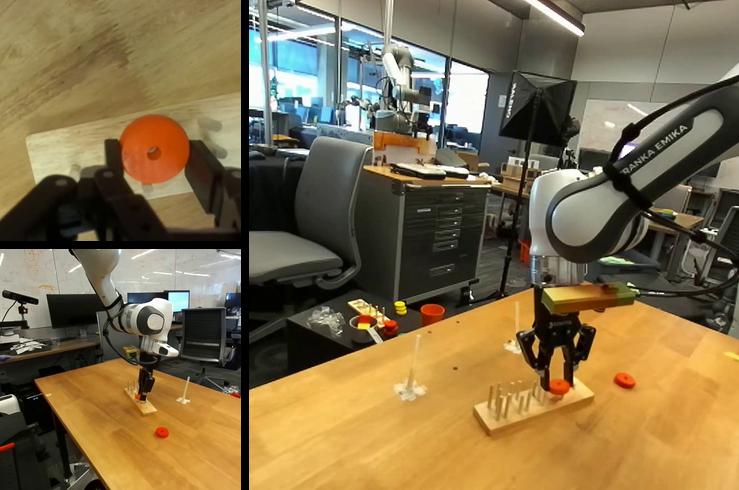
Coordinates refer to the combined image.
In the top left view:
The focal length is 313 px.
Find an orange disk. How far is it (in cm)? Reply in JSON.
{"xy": [155, 132], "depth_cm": 15.8}
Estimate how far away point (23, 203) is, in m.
0.106
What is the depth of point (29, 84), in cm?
20.2
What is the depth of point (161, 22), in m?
0.192
